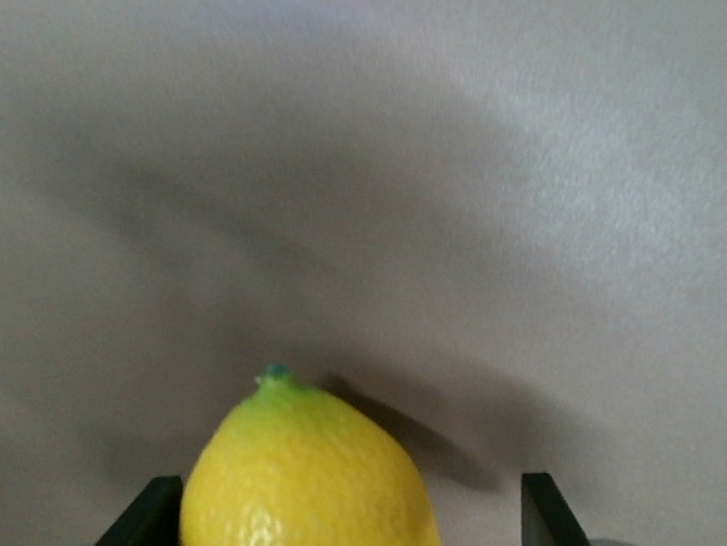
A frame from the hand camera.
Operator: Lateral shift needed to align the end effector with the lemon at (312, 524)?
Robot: Left 0.2 inches
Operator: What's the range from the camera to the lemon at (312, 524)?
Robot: Approximately 4.4 inches
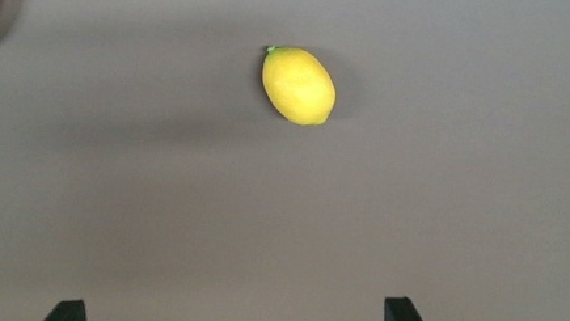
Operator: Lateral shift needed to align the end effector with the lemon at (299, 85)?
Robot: Right 1.6 inches
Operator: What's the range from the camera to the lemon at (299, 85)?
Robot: Approximately 19.0 inches
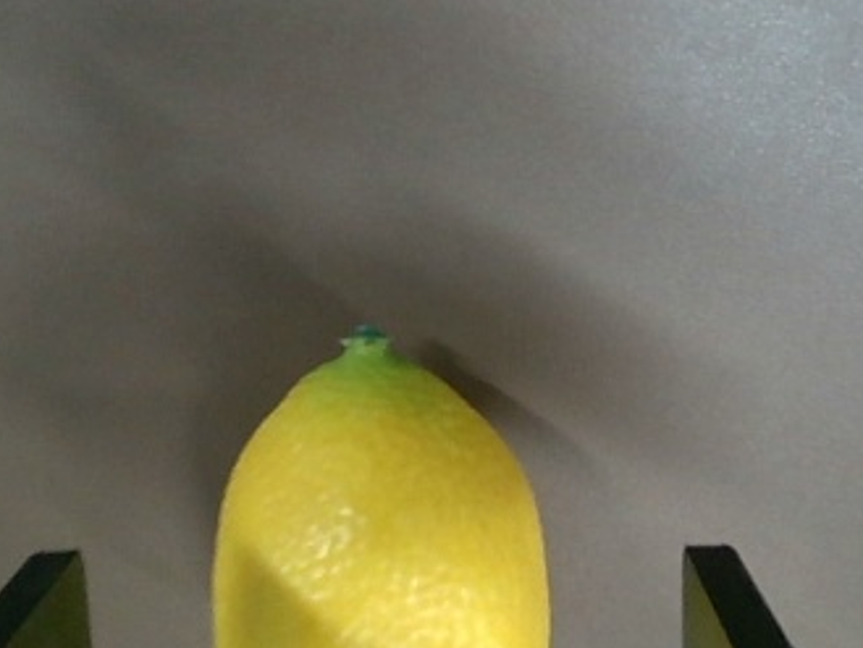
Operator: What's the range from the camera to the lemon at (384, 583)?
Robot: Approximately 6.2 inches
